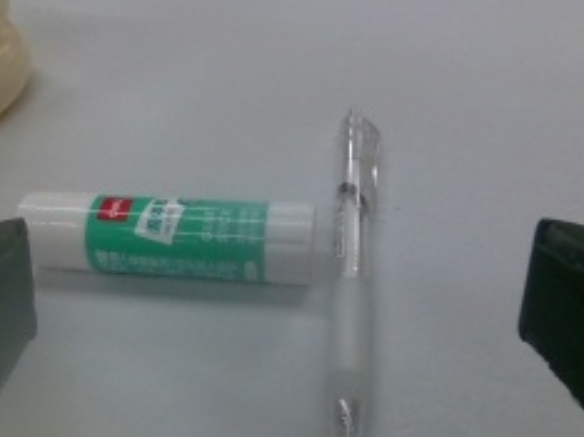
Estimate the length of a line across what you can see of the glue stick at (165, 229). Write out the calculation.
Actual span: about 2.4 cm
Edges: (163, 275), (167, 198)
Apparent span = sqrt((167 - 163)^2 + (275 - 198)^2) = 77 px
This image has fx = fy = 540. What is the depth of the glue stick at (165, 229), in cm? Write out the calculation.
Distance from the camera = focal length * actual span / apparent span = 540 * 2.4 / 77 = 16.8 cm
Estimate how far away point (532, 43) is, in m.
0.267
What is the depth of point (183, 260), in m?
0.167
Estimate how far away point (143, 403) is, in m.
0.149
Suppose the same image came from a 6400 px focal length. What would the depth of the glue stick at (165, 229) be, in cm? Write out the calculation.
Distance from the camera = focal length * actual span / apparent span = 6400 * 2.4 / 77 = 199.5 cm
